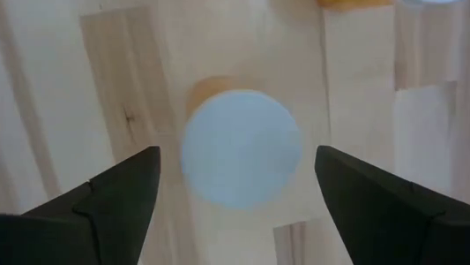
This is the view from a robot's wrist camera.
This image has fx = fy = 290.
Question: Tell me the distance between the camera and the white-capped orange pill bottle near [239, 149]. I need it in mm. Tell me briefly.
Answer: Estimated at 103 millimetres.

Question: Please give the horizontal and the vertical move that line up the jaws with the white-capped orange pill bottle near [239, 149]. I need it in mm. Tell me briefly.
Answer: The offset is 1 millimetre left and 5 millimetres up.

